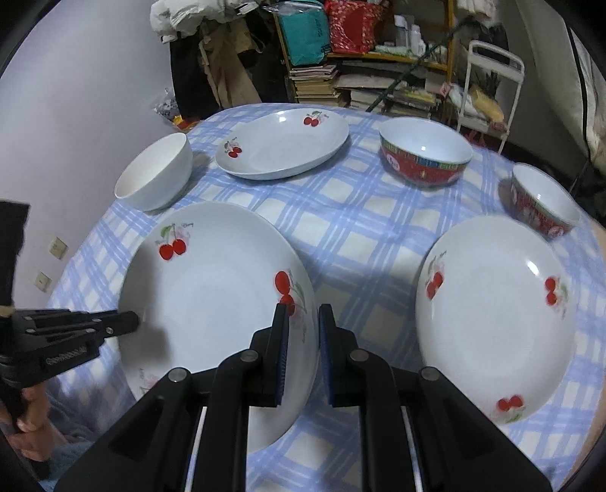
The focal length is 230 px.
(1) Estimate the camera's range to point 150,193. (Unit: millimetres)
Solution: 247mm
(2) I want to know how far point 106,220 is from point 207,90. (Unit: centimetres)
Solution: 82.6cm
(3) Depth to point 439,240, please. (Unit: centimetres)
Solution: 17.5cm
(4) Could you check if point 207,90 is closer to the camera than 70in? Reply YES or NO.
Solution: YES
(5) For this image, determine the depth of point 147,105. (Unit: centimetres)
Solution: 80.7cm
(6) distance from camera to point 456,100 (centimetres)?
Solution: 52.7cm
